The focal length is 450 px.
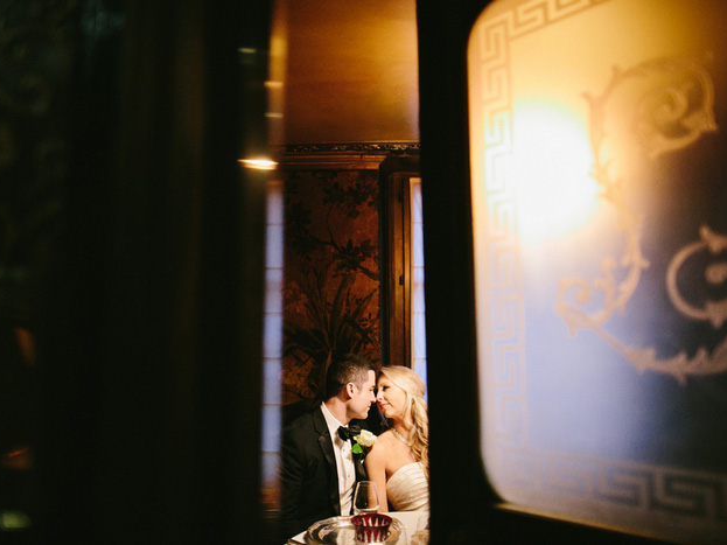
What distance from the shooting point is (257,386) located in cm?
76

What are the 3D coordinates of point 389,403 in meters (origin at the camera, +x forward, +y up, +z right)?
(2.44, -0.71, 0.14)

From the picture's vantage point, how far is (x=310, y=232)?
3335 millimetres

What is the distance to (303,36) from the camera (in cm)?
204

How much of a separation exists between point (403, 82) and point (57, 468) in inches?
88.4

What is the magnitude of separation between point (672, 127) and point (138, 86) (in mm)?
848

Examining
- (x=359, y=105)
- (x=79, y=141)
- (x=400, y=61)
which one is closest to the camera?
(x=79, y=141)

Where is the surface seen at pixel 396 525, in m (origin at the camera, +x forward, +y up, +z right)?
(1.59, -0.90, 0.12)

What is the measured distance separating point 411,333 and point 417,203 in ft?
3.14

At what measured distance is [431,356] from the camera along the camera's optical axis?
2.58ft

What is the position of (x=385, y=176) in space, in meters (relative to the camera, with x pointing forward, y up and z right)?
(3.31, 0.71, 0.17)

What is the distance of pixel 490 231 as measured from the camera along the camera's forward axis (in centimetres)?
79

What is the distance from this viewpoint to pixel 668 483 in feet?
2.03

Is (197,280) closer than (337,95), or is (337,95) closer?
(197,280)

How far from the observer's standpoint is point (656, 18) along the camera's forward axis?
68cm

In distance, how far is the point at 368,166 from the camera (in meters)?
3.35

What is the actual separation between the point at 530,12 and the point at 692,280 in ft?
1.73

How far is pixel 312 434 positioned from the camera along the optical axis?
7.32 ft

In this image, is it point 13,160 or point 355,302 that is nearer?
point 13,160

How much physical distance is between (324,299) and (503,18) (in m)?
2.60

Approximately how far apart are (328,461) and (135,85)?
190cm

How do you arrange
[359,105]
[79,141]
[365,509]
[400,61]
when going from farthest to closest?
[359,105] → [400,61] → [365,509] → [79,141]
